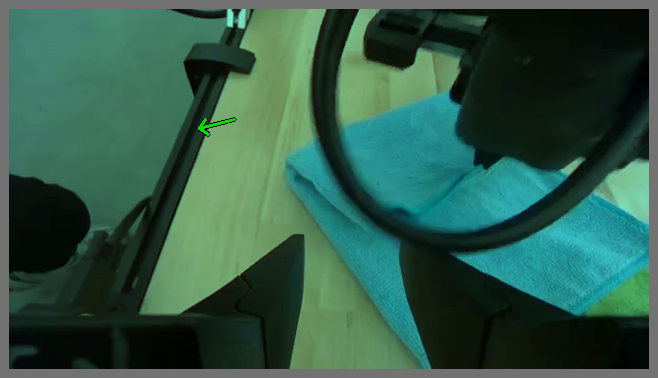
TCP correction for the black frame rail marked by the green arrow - 11.4 centimetres left; 1.2 centimetres up
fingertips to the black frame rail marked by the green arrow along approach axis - 16.6 centimetres
